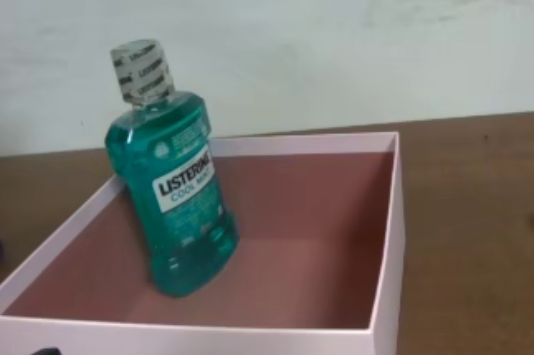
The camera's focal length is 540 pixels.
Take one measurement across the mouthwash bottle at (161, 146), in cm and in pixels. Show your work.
True span ~ 17.8 cm
Edge pixels: (132, 44), (201, 287)
Span in pixels = sqrt((201 - 132)**2 + (287 - 44)**2) = 253 px
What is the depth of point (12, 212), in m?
0.55
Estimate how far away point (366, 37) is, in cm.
58.7
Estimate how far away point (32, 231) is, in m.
0.51
